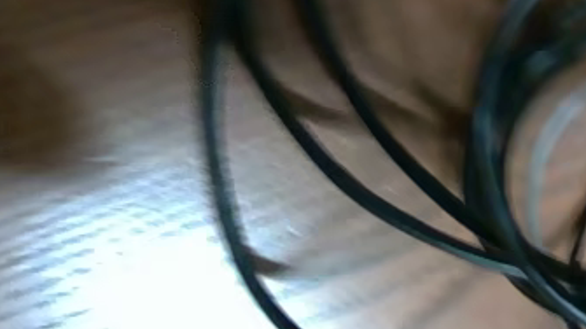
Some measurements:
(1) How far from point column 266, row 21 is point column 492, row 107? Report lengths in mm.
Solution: 74 millimeters
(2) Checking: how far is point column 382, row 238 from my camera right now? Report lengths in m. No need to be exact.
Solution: 0.17 meters
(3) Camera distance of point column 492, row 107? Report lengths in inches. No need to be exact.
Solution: 7 inches
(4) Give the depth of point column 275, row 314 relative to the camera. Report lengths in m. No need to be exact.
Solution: 0.16 meters
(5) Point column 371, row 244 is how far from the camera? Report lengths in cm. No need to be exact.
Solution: 17 centimeters
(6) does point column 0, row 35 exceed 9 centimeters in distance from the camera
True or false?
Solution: true
